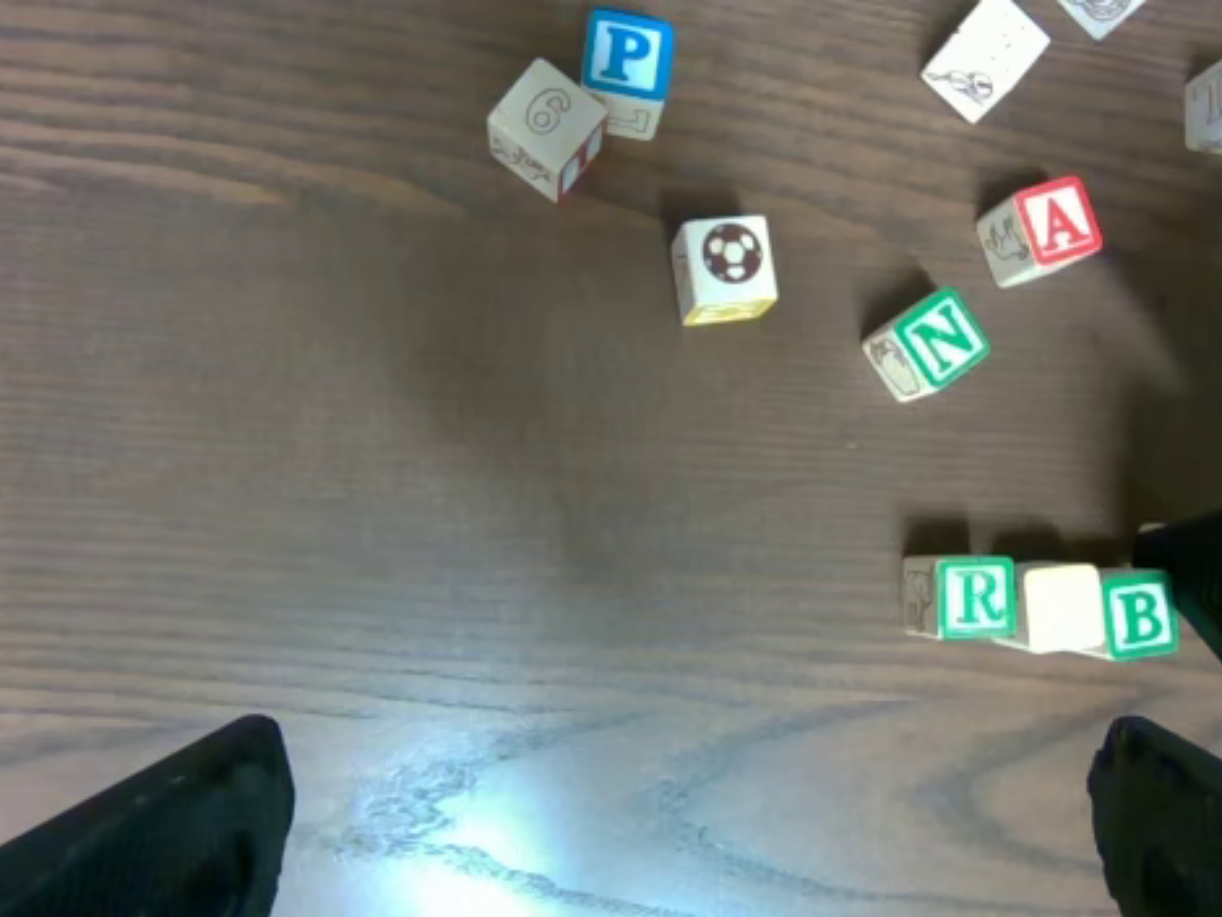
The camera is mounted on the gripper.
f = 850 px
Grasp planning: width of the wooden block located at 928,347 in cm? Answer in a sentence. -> That'd be about 4.0 cm.
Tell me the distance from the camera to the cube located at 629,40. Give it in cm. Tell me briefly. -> Roughly 29.5 cm.
